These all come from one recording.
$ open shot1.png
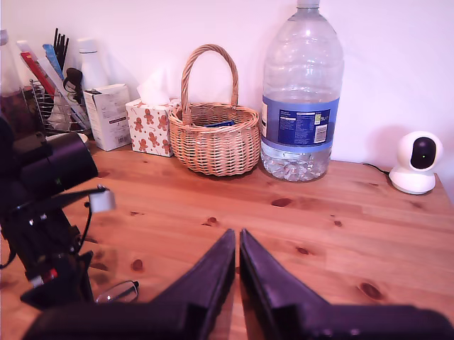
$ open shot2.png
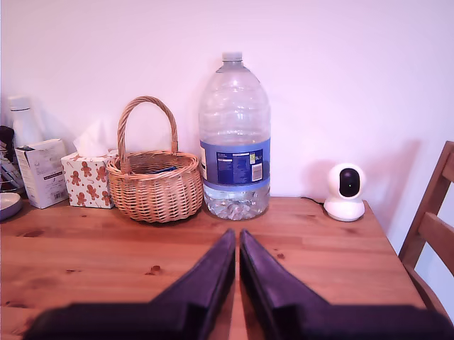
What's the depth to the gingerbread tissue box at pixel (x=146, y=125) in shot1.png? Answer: 77.9 centimetres.
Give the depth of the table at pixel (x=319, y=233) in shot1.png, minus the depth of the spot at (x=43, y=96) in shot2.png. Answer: -26.9 centimetres.
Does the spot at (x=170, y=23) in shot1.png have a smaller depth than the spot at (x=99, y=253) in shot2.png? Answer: No.
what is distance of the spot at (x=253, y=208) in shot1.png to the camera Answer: 60.3 centimetres.
